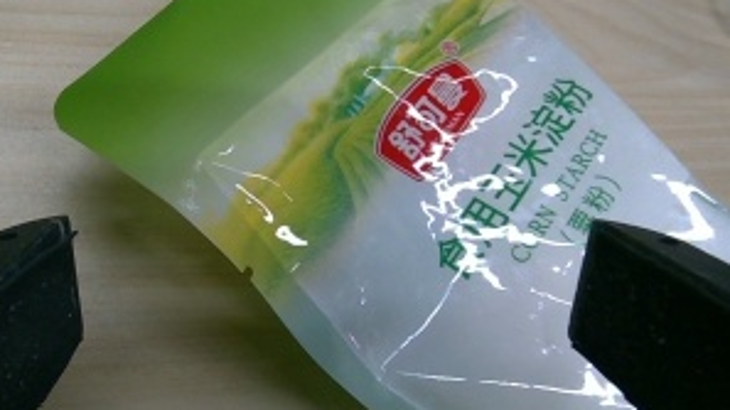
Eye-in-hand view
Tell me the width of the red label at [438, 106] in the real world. approx. 1.9 cm
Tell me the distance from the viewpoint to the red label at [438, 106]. approx. 14.7 cm
